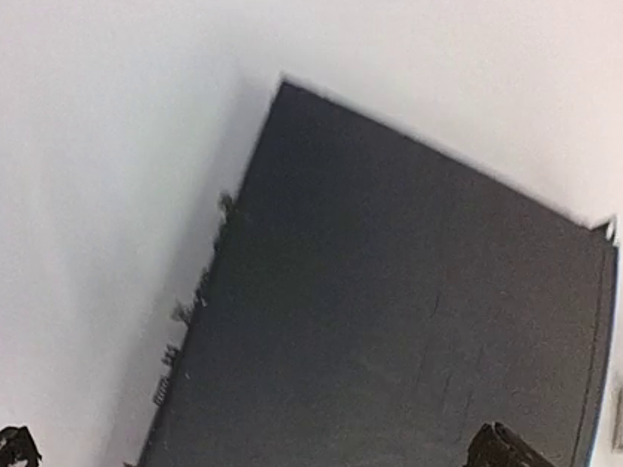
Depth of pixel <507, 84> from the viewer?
Approx. 418 millimetres.
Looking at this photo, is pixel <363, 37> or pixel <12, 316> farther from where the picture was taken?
Pixel <363, 37>.
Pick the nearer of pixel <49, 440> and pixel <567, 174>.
Pixel <49, 440>.
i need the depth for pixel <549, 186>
Approx. 403 millimetres.
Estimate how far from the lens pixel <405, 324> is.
Approx. 280 millimetres.
